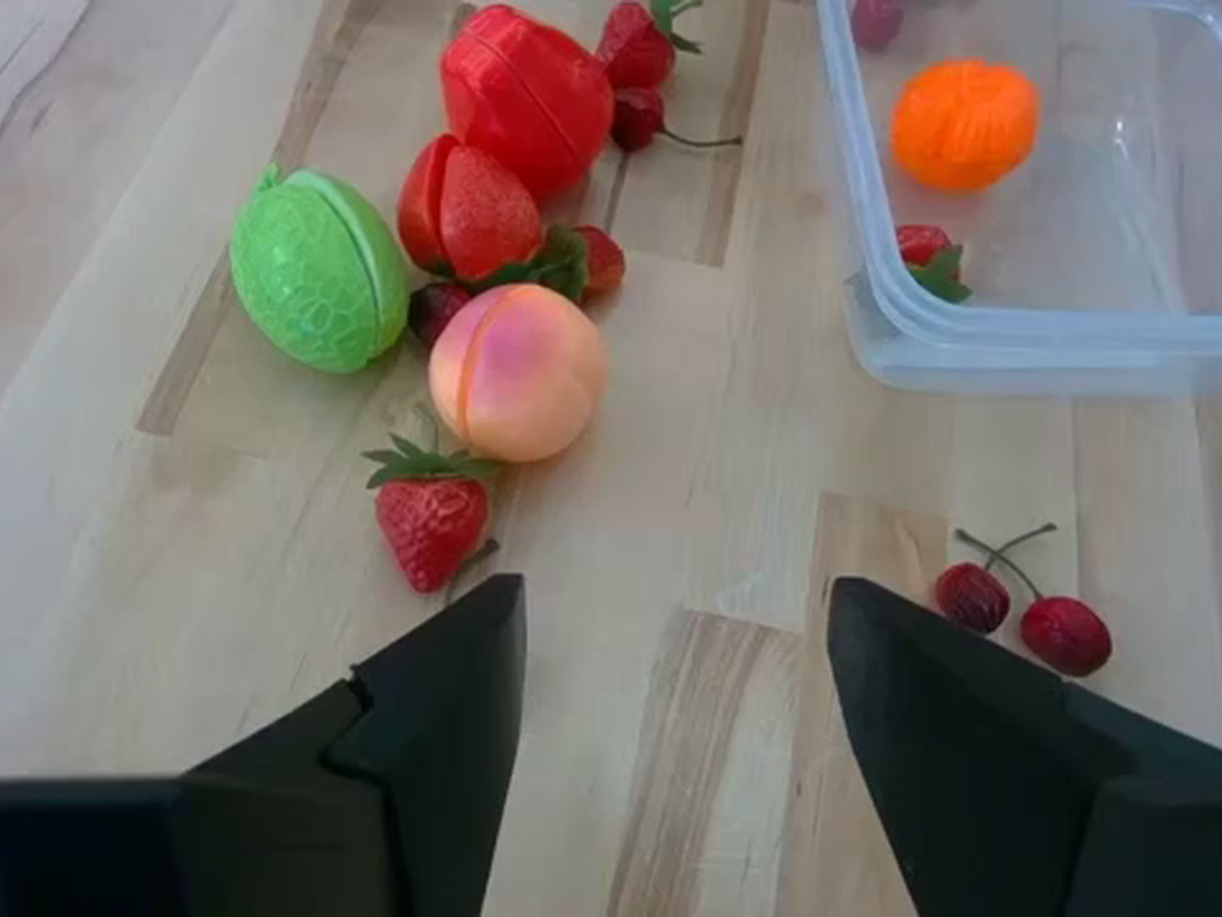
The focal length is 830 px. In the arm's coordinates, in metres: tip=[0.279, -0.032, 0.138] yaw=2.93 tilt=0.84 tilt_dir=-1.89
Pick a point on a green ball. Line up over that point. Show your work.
Green ball: at (319, 266)
Spot straight below the gripper: (588, 766)
Gap right in the image ≈ -0.085 m
Gap up in the image ≈ 0.132 m
Image right, in the arm's axes = (cos(yaw), sin(yaw)) = (cos(2.93), sin(2.93)) = (-0.978, 0.210)
Image up, in the arm's axes = (-sin(yaw), cos(yaw)) = (-0.210, -0.978)
Move = gap right · image right + gap up · image up = -0.085 · (-0.978, 0.210) + 0.132 · (-0.210, -0.978) = (0.055, -0.147) m
Target = tip + move = (0.279, -0.032) + (0.055, -0.147) = (0.334, -0.179) m
Length of the move = √(0.055² + (-0.147)²) = 0.157 m
Already lined up (within 0.02 m)? 0.157 ≥ 0.02, so no
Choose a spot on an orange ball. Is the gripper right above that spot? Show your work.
Orange ball: at (968, 103)
Spot straight below the gripper: (588, 766)
Gap right in the image ≈ 0.130 m
Gap up in the image ≈ 0.217 m
Image right, in the arm's axes = (cos(yaw), sin(yaw)) = (cos(2.93), sin(2.93)) = (-0.978, 0.210)
Image up, in the arm's axes = (-sin(yaw), cos(yaw)) = (-0.210, -0.978)
Move = gap right · image right + gap up · image up = 0.130 · (-0.978, 0.210) + 0.217 · (-0.210, -0.978) = (-0.173, -0.185) m
Target = tip + move = (0.279, -0.032) + (-0.173, -0.185) = (0.106, -0.217) m
Length of the move = √((-0.173)² + (-0.185)²) = 0.253 m
Lined up (within 0.02 m)? 0.253 ≥ 0.02, so no
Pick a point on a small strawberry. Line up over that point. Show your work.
Small strawberry: at (607, 258)
Spot straight below the gripper: (588, 766)
Gap right in the image ≈ 0.004 m
Gap up in the image ≈ 0.163 m
Image right, in the arm's axes = (cos(yaw), sin(yaw)) = (cos(2.93), sin(2.93)) = (-0.978, 0.210)
Image up, in the arm's axes = (-sin(yaw), cos(yaw)) = (-0.210, -0.978)
Move = gap right · image right + gap up · image up = 0.004 · (-0.978, 0.210) + 0.163 · (-0.210, -0.978) = (-0.038, -0.159) m
Target = tip + move = (0.279, -0.032) + (-0.038, -0.159) = (0.241, -0.191) m
Length of the move = √((-0.038)² + (-0.159)²) = 0.163 m
Already lined up (within 0.02 m)? 0.163 ≥ 0.02, so no
